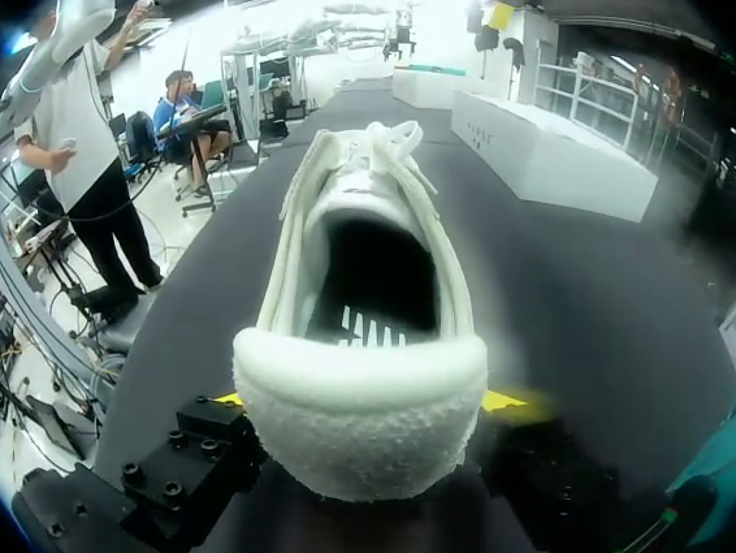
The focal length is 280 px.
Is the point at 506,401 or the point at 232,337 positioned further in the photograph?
the point at 232,337

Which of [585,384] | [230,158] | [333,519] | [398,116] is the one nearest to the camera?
[333,519]

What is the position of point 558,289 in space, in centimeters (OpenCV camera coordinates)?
(16.2, 1.0, 19.3)

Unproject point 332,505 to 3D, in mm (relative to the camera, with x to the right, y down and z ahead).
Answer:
(-18, 109, 97)

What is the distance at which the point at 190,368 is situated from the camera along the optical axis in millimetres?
149

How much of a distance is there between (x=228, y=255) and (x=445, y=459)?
0.788 ft

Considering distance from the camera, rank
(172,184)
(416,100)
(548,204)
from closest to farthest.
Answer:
(548,204)
(416,100)
(172,184)

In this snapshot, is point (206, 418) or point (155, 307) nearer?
point (206, 418)

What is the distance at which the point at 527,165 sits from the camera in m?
0.277

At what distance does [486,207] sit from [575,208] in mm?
164

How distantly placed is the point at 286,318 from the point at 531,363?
0.493ft

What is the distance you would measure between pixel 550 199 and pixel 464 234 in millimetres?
176

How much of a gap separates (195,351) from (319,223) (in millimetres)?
132

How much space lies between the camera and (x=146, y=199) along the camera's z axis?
2.262m

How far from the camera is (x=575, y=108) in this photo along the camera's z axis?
2.399 metres

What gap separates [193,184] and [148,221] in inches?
21.50

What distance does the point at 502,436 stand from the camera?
6.1 centimetres

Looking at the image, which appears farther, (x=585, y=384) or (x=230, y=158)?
(x=230, y=158)

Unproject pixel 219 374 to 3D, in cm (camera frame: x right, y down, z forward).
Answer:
(-9.4, 6.1, 14.7)

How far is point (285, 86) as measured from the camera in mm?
2975

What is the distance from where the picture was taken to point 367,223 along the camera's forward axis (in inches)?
4.67

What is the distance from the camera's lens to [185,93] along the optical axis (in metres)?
1.508

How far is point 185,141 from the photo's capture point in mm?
1611
